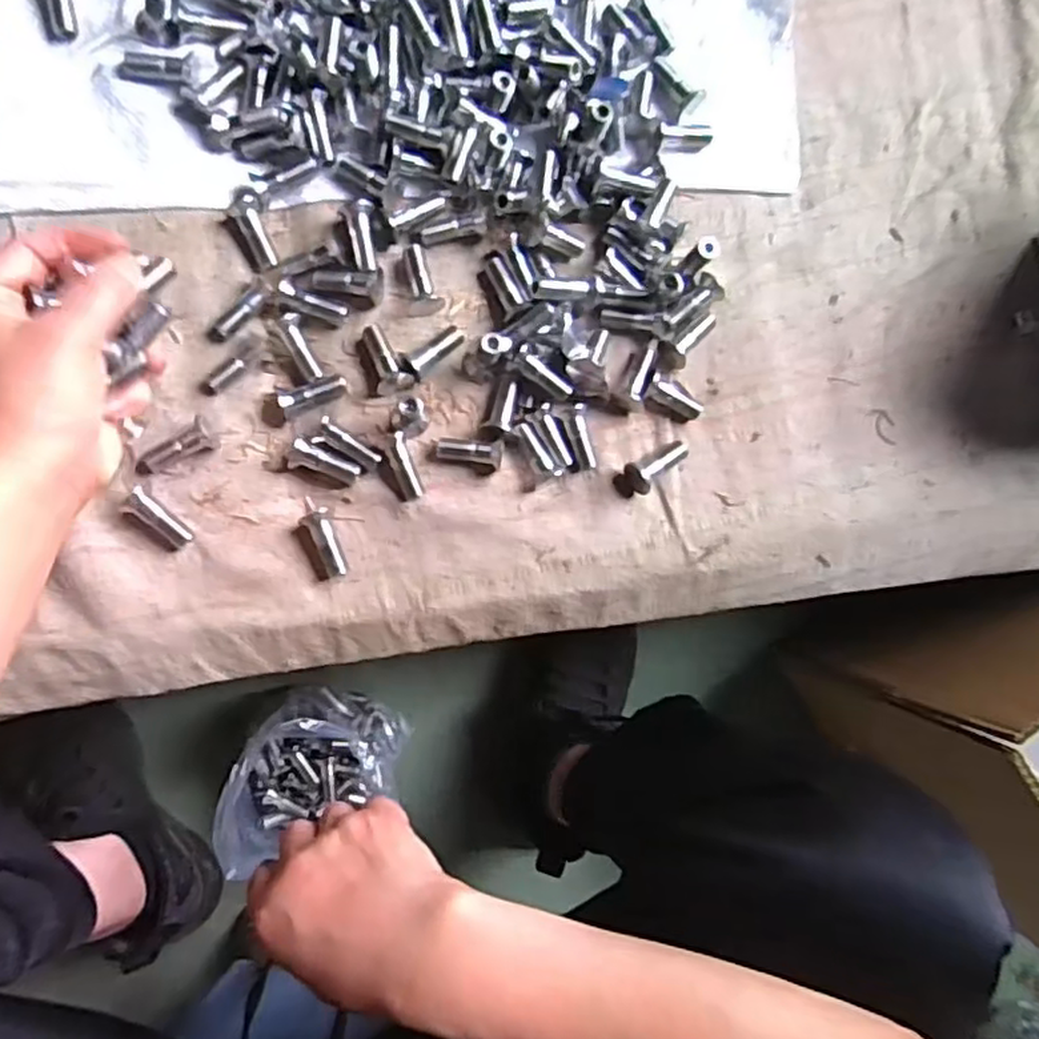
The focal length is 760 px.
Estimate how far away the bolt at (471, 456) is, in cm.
40.5
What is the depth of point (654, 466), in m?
0.408
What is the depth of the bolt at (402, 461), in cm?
39.8
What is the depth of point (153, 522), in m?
0.373
